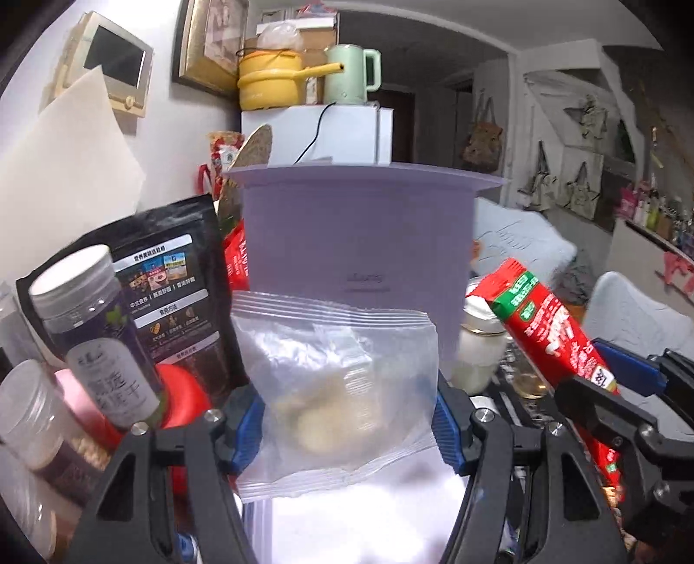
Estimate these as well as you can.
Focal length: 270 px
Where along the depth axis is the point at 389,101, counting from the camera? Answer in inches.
About 114.6 inches
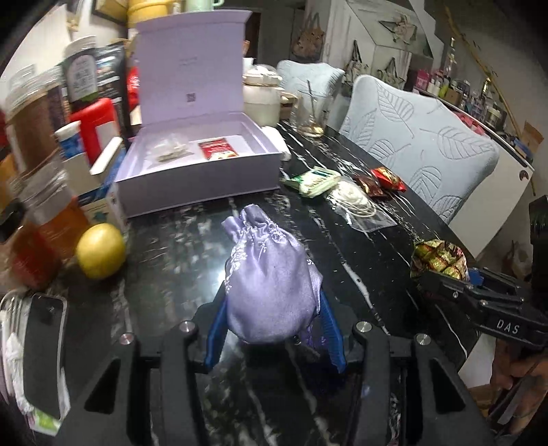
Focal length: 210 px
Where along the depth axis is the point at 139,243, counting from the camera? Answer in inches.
About 8.1 inches
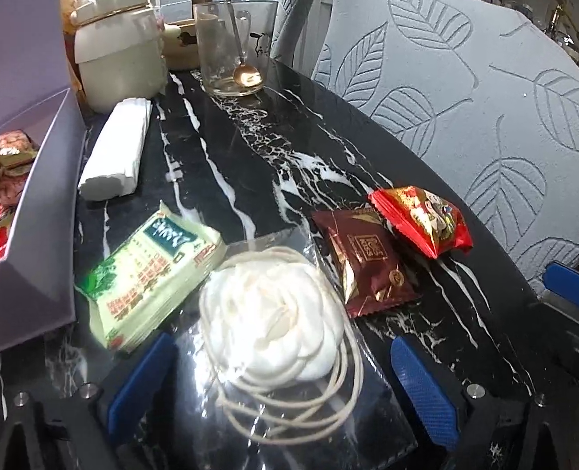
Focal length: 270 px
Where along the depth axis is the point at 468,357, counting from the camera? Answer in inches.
About 4.5 inches
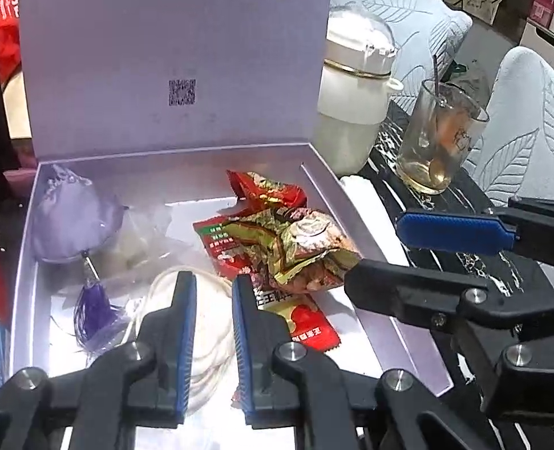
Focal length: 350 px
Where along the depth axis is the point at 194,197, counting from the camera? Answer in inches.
About 11.1 inches
